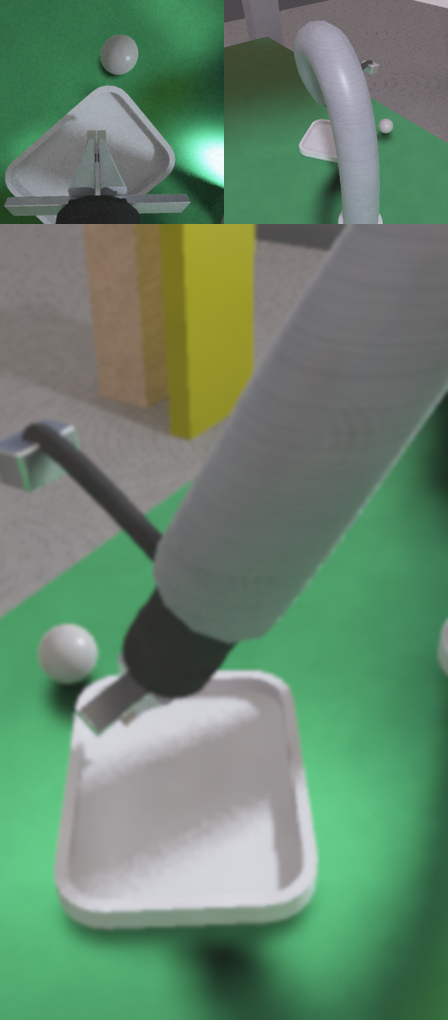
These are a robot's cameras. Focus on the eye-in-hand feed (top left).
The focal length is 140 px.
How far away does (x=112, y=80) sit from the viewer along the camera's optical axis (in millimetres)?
191

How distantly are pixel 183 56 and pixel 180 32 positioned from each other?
0.030 m

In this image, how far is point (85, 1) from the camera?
175mm

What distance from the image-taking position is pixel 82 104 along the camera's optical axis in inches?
6.83

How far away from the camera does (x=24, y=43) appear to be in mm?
170

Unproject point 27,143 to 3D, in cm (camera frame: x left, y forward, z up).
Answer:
(11.5, 18.5, -4.3)

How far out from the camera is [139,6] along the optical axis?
0.185 m

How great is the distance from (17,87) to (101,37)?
0.413 feet

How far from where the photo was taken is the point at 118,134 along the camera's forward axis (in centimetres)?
19.8

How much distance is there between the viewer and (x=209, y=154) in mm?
224

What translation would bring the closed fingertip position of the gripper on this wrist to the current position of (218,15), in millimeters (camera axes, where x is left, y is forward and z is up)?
(-153, 40, 149)

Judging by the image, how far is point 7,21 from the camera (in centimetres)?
16.4

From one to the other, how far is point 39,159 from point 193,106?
8.78 inches

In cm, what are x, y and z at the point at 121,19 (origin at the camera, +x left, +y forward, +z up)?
(-1.1, 18.4, 11.6)

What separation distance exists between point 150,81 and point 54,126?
5.46 inches

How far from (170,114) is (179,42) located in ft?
0.312

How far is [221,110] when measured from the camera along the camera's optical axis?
0.218 m

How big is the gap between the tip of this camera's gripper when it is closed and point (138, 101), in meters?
0.076

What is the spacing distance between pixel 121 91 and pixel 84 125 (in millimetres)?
65

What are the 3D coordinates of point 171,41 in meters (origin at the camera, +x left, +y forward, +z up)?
(-0.077, 0.196, 0.091)
